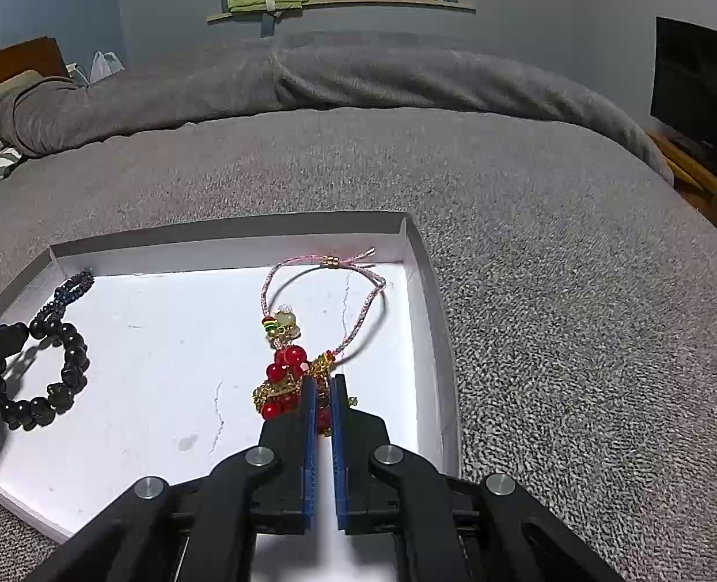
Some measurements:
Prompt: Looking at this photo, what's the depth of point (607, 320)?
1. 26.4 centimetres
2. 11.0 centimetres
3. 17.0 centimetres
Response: 3

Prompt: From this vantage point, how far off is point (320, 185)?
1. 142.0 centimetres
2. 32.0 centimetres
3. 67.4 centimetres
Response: 2

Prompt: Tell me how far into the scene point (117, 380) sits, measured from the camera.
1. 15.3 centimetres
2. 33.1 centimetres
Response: 1

